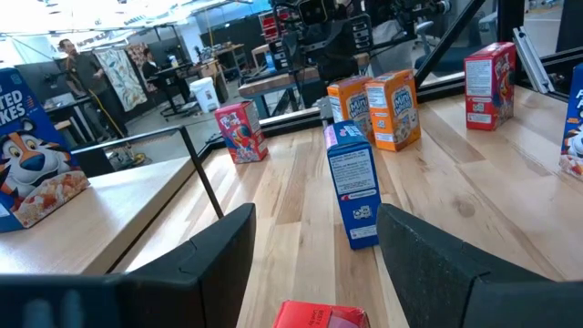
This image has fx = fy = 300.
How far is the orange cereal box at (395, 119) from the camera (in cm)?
50.1
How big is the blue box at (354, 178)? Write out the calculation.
Physical span ~ 13.9 cm
Edge pixels: (343, 121), (368, 246)
Span in the image = sqrt((368 - 343)**2 + (246 - 121)**2) = 127 px
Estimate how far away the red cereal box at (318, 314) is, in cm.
12.4
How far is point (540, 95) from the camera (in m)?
0.553
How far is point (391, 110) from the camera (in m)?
0.477
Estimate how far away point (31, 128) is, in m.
0.256
